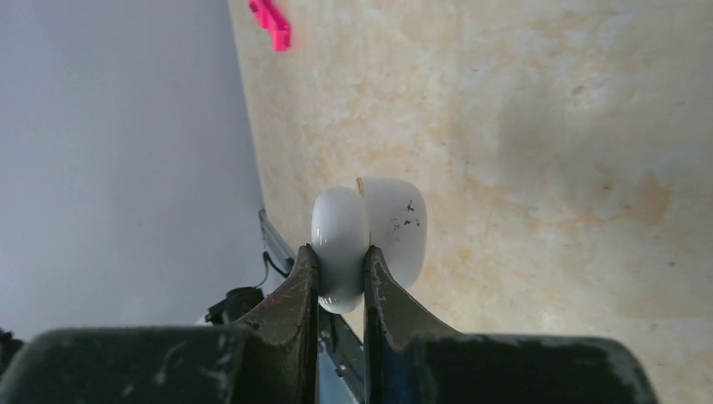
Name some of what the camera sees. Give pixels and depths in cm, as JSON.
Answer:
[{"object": "white charging case", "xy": [396, 226], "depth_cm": 15.3}]

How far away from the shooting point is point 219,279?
85.4 cm

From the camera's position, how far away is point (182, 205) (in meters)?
0.758

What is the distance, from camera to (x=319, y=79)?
36.6 cm

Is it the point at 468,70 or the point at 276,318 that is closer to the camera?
the point at 276,318

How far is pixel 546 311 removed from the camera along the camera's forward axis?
7.30 inches

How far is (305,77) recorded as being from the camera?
39.5cm

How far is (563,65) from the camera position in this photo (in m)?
0.147

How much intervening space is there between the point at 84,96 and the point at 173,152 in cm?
16.7

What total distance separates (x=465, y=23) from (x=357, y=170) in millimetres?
175

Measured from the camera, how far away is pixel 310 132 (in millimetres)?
425

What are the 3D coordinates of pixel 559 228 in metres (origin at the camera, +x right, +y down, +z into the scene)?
(0.094, 0.011, 0.167)

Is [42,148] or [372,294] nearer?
[372,294]

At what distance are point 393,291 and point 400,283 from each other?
2.55 inches

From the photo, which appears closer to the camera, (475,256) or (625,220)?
(625,220)

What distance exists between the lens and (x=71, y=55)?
592mm

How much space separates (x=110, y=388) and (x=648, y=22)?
165 mm

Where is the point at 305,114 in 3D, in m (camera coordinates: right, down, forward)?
(-0.060, -0.105, 0.424)
